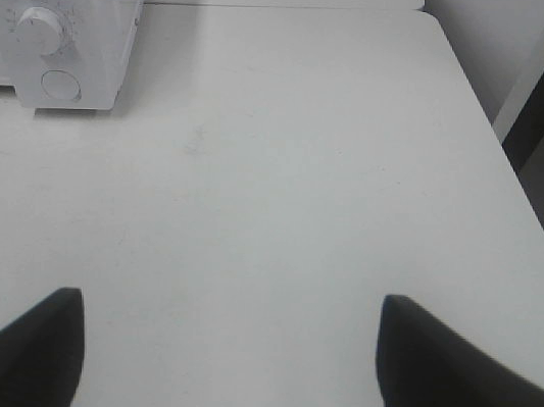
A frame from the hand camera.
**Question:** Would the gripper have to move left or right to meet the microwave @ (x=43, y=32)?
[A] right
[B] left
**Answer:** B

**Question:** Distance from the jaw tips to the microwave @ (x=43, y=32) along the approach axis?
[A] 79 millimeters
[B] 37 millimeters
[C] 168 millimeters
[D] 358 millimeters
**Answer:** D

